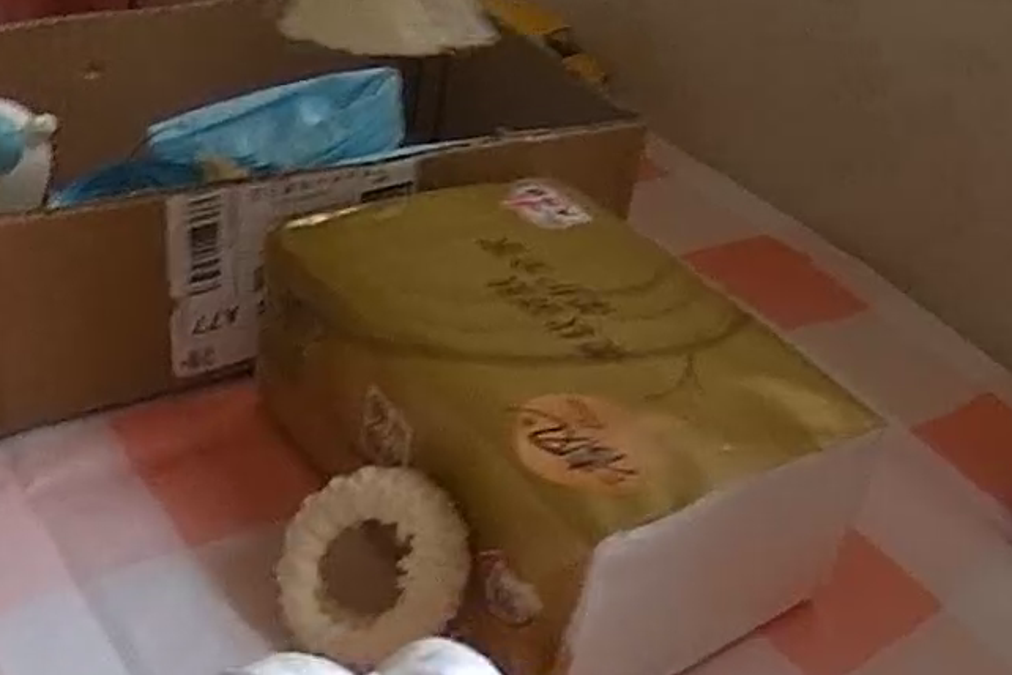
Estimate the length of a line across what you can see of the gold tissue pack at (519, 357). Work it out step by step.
Real size ≈ 14.5 cm
Opposite edges: (379, 201), (762, 625)
Size in the image = sqrt((762 - 379)^2 + (625 - 201)^2) = 571 px
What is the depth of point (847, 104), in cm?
42.5
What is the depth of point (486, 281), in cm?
27.8
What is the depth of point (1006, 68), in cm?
35.8
